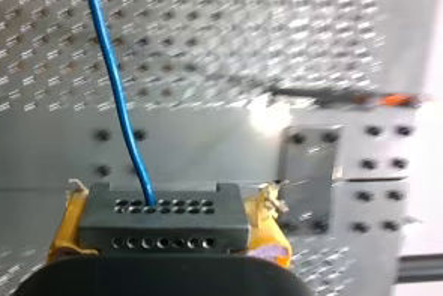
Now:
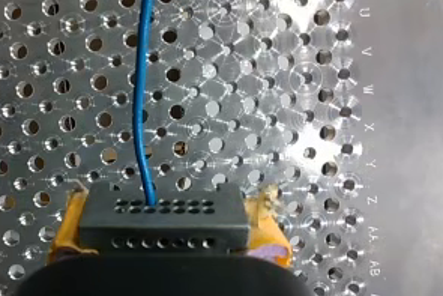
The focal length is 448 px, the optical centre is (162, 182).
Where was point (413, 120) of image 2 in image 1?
out of view
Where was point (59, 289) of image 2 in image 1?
on the gripper
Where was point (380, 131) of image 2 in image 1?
out of view
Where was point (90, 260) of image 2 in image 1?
on the gripper
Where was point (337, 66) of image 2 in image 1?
out of view
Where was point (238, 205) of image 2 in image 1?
on the gripper
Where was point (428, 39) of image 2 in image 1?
out of view
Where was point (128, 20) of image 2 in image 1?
out of view
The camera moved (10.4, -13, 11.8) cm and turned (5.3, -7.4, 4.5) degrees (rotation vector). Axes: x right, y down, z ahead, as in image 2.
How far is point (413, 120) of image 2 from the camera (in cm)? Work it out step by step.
In image 1: out of view, so can't triangulate
Depth by eye ~ 24.8 cm
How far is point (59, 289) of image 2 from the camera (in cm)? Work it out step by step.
In image 1: it moves with the camera, so can't triangulate
Depth by eye ~ 7.8 cm
